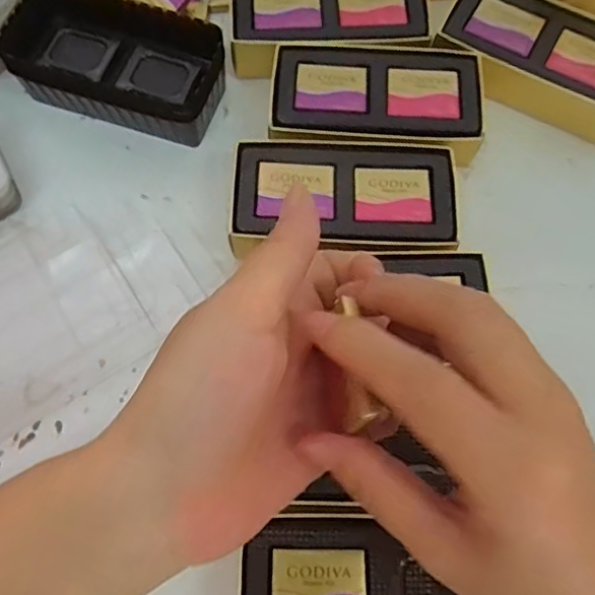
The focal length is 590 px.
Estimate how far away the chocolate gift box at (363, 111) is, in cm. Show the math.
Edges: (271, 88), (484, 112)
Actual span: about 12.2 cm
Apparent span = sqrt((484 - 271)^2 + (112 - 88)^2) = 214 px
Distance from the camera = focal length * actual span / apparent span = 590 * 12.2 / 214 = 33.6 cm
